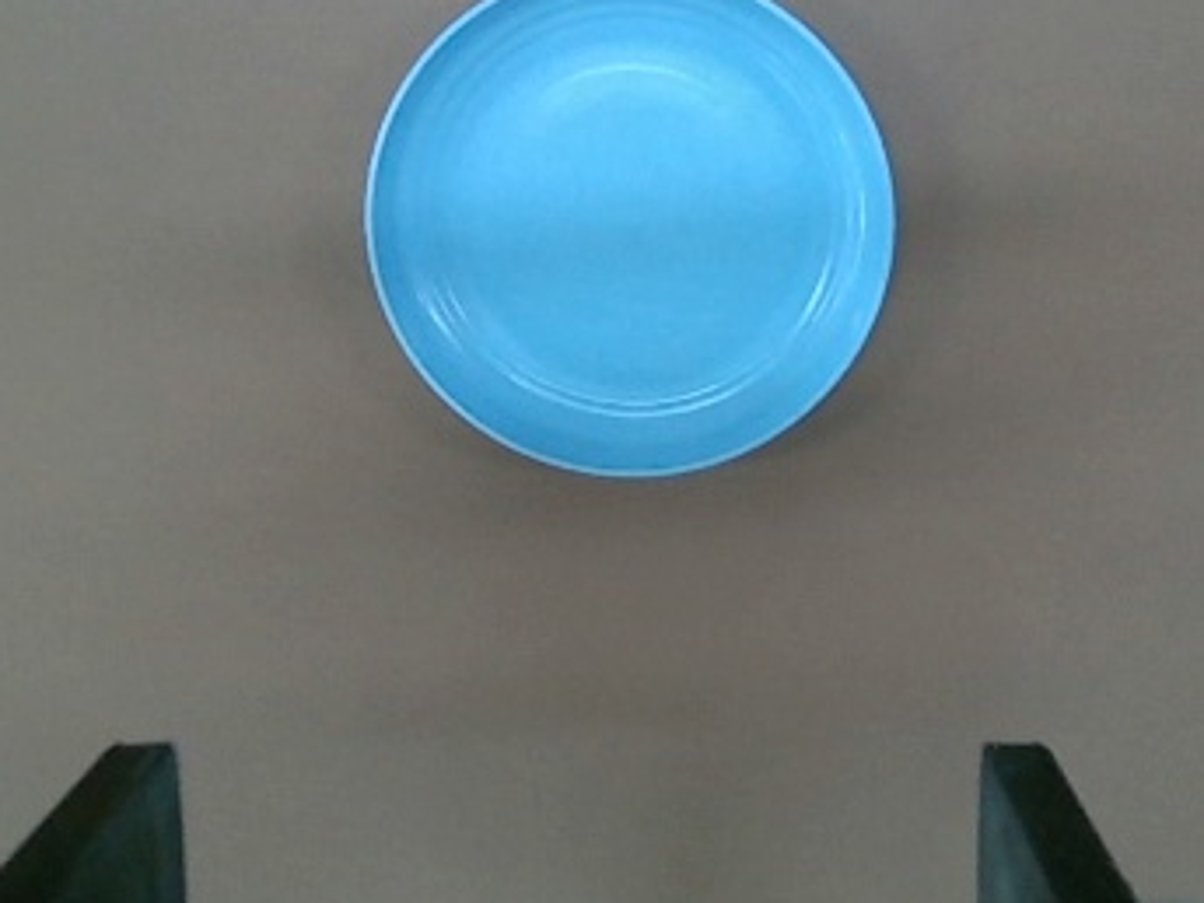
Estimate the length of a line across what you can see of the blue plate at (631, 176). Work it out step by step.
Real size ≈ 19.6 cm
Opposite edges: (365, 218), (894, 218)
Apparent size = 894 - 365 = 529 px
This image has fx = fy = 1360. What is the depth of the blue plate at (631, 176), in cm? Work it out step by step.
Distance = focal length × real size / apparent size = 1360 × 19.6 / 529 = 50.4 cm
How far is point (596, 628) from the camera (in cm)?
56.8
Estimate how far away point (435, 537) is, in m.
0.56
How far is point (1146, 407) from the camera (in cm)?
54.1
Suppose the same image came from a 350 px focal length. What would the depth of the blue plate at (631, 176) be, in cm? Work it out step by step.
Distance = focal length × real size / apparent size = 350 × 19.6 / 529 = 13.0 cm
